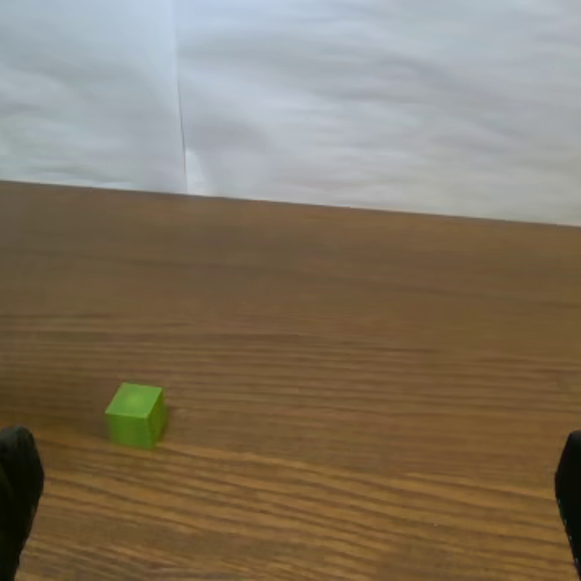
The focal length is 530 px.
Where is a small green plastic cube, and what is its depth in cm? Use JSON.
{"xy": [134, 413], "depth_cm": 30.4}
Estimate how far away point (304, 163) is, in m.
0.619
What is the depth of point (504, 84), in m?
0.543
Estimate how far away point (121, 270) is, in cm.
49.8
